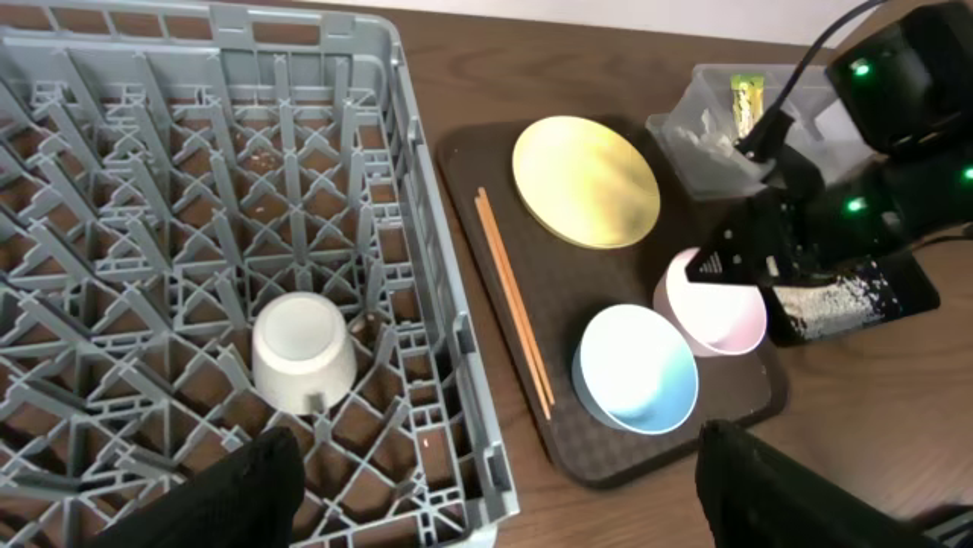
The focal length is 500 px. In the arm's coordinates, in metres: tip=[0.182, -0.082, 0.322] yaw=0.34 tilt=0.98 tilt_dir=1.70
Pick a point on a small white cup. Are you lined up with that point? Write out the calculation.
Small white cup: at (306, 370)
Where the gripper would land if lowered vertically: (360, 515)
Gap right in the image ~ -0.049 m
Gap up in the image ~ 0.079 m
Image right, in the arm's axes = (cos(yaw), sin(yaw)) = (cos(0.34), sin(0.34)) = (0.943, 0.333)
Image up, in the arm's axes = (-sin(yaw), cos(yaw)) = (-0.333, 0.943)
Move = gap right * image right + gap up * image up = -0.049 * (0.943, 0.333) + 0.079 * (-0.333, 0.943) = (-0.073, 0.058) m
Goal = tip + move = (0.182, -0.082) + (-0.073, 0.058) = (0.109, -0.024) m
Length of the move = sqrt((-0.073)**2 + 0.058**2) = 0.093 m
Lined up (within 0.02 m)? 0.093 >= 0.02, so no
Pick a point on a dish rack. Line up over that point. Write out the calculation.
Dish rack: at (218, 177)
Where the gripper would land if lowered vertically: (360, 515)
Gap right in the image ~ -0.150 m
Gap up in the image ~ 0.248 m
Image right, in the arm's axes = (cos(yaw), sin(yaw)) = (cos(0.34), sin(0.34)) = (0.943, 0.333)
Image up, in the arm's axes = (-sin(yaw), cos(yaw)) = (-0.333, 0.943)
Move = gap right * image right + gap up * image up = -0.150 * (0.943, 0.333) + 0.248 * (-0.333, 0.943) = (-0.224, 0.184) m
Goal = tip + move = (0.182, -0.082) + (-0.224, 0.184) = (-0.042, 0.102) m
Length of the move = sqrt((-0.224)**2 + 0.184**2) = 0.290 m
Already lined up (within 0.02 m)? 0.290 >= 0.02, so no
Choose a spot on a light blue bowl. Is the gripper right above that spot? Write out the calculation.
Light blue bowl: at (633, 367)
Where the gripper would land if lowered vertically: (360, 515)
Gap right in the image ~ 0.251 m
Gap up in the image ~ 0.138 m
Image right, in the arm's axes = (cos(yaw), sin(yaw)) = (cos(0.34), sin(0.34)) = (0.943, 0.333)
Image up, in the arm's axes = (-sin(yaw), cos(yaw)) = (-0.333, 0.943)
Move = gap right * image right + gap up * image up = 0.251 * (0.943, 0.333) + 0.138 * (-0.333, 0.943) = (0.191, 0.214) m
Goal = tip + move = (0.182, -0.082) + (0.191, 0.214) = (0.373, 0.132) m
Length of the move = sqrt(0.191**2 + 0.214**2) = 0.287 m
Lined up (within 0.02 m)? 0.287 >= 0.02, so no
